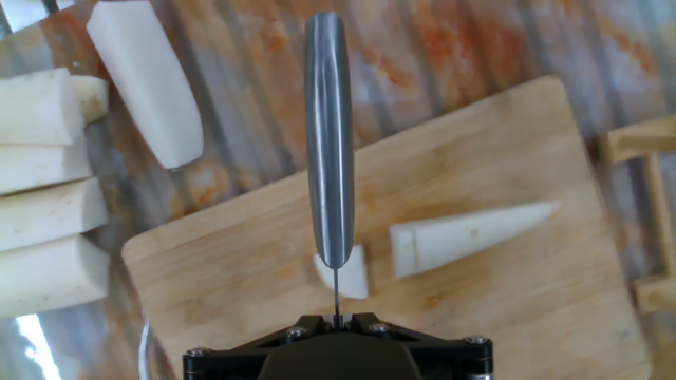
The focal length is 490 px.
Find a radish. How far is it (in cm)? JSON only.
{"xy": [471, 238], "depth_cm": 33.1}
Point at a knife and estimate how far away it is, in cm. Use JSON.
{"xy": [329, 137], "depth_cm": 14.2}
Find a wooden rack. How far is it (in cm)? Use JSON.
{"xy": [650, 211], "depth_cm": 35.9}
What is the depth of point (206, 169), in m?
0.377
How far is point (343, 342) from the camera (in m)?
0.110
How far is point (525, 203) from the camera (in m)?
0.347
